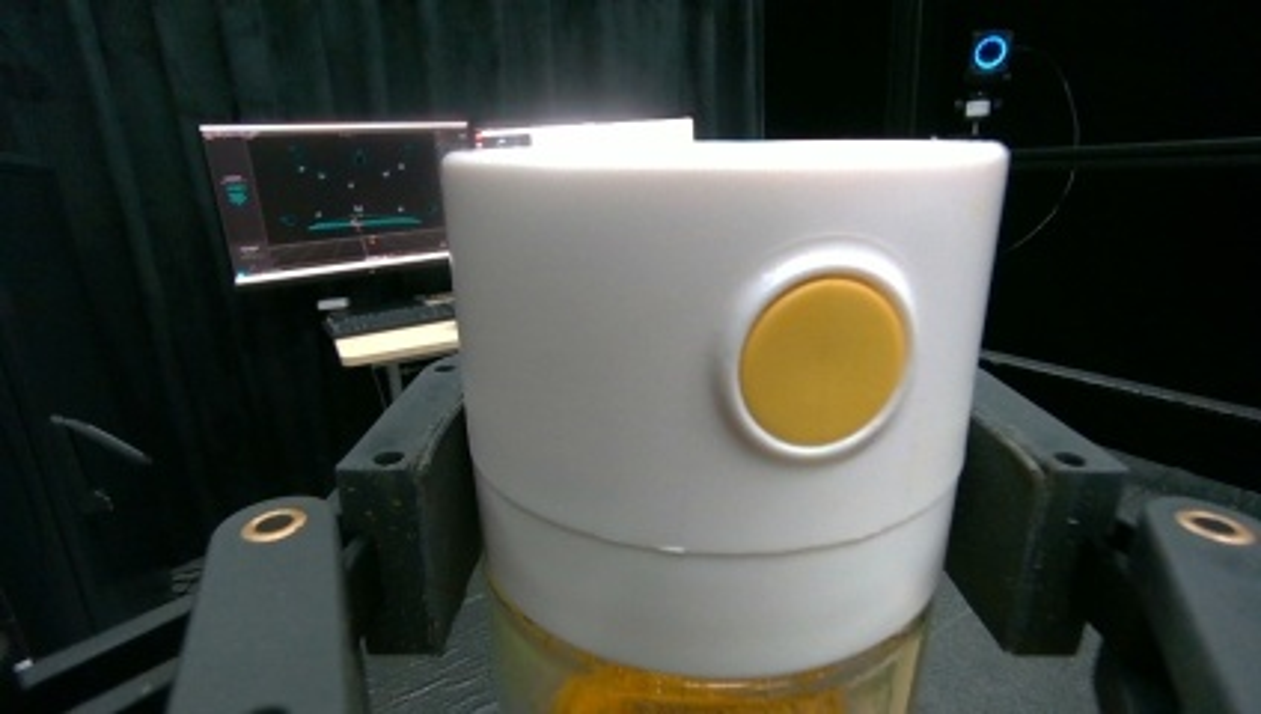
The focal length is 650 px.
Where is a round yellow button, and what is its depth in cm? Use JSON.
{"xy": [825, 343], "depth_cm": 5.1}
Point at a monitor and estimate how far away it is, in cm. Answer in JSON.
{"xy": [325, 185], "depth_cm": 142.1}
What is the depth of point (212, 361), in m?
1.601
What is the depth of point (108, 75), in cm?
137.4
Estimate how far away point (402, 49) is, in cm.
154.9
